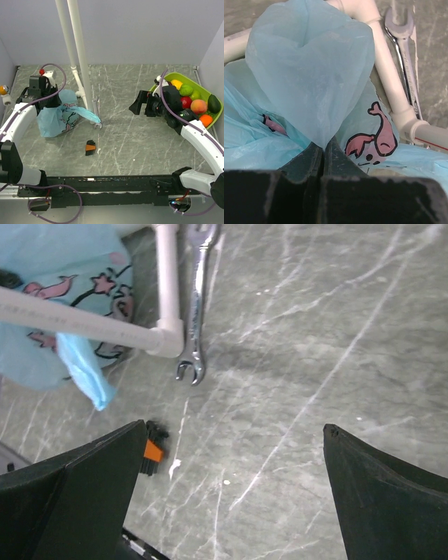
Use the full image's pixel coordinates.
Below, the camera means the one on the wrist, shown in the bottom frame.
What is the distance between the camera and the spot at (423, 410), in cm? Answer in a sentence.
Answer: In this image, the depth of the spot at (423, 410) is roughly 25.8 centimeters.
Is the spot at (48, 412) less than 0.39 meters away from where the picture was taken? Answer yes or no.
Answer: no
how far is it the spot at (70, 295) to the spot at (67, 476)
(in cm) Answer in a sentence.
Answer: From the spot at (70, 295) to the spot at (67, 476) it is 34.1 centimeters.
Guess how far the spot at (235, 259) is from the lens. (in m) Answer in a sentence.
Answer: From the lens, the spot at (235, 259) is about 0.371 meters away.
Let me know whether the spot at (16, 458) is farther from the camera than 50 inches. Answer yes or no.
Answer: no
